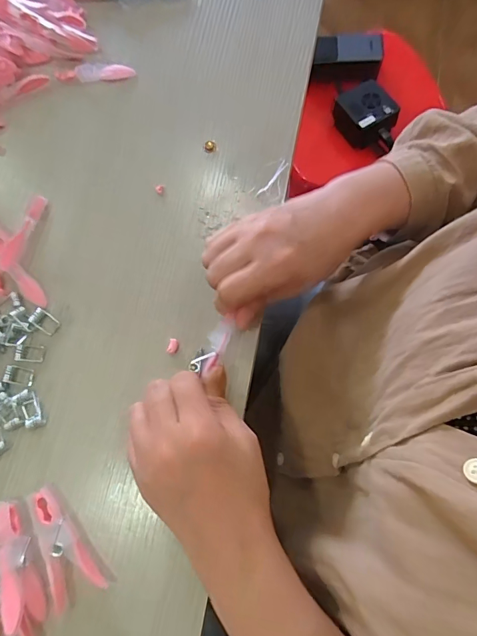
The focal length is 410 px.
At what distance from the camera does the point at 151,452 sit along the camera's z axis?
0.810 ft

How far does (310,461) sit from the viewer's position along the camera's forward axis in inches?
12.95

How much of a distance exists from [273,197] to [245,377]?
152mm

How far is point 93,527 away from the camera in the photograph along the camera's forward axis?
0.290 metres

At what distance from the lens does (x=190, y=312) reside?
12.73 inches

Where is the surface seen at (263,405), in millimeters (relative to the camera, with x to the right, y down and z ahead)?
(24, 84, 400)

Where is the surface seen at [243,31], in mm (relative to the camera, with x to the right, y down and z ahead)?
(5, -293, 423)

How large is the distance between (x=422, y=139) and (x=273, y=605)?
352mm

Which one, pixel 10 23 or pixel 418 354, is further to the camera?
pixel 10 23

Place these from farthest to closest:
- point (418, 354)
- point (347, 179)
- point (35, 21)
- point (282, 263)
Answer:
point (35, 21), point (347, 179), point (282, 263), point (418, 354)

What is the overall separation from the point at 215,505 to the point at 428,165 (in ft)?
0.929

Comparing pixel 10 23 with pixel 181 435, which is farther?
pixel 10 23

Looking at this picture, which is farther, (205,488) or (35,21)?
(35,21)

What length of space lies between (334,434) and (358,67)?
0.618m

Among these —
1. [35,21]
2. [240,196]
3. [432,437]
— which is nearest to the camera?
[432,437]

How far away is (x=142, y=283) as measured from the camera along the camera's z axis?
340 millimetres

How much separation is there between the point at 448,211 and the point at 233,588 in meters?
0.305

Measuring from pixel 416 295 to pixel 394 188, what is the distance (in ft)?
0.306

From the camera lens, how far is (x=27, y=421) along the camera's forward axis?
310 millimetres

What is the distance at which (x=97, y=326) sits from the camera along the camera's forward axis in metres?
0.333

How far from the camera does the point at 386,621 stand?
0.194m

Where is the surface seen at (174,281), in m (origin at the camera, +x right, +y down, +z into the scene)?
(-0.052, -0.030, 0.335)

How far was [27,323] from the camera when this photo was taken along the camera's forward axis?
1.087 feet
